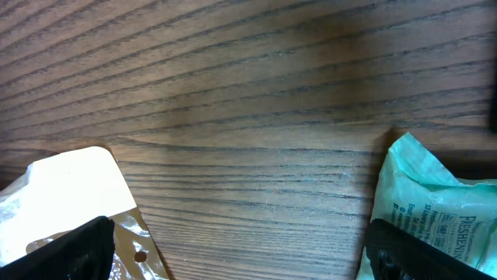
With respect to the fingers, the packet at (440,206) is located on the right.
